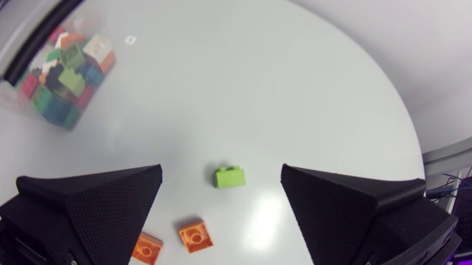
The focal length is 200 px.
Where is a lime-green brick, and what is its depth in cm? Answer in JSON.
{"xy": [228, 177], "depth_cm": 20.9}
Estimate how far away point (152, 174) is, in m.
0.093
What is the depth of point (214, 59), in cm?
28.7
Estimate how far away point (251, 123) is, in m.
0.264
